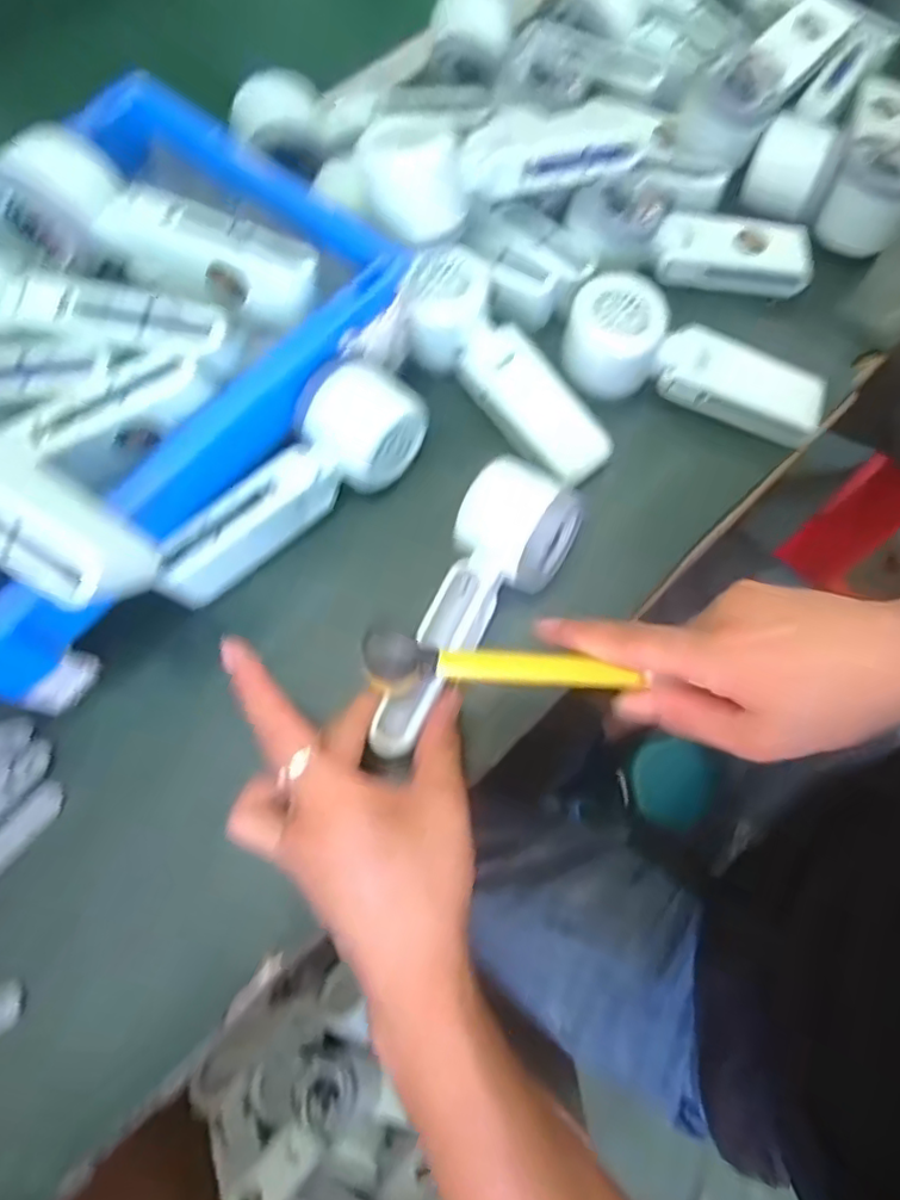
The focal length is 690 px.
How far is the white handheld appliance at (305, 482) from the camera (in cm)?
38.9
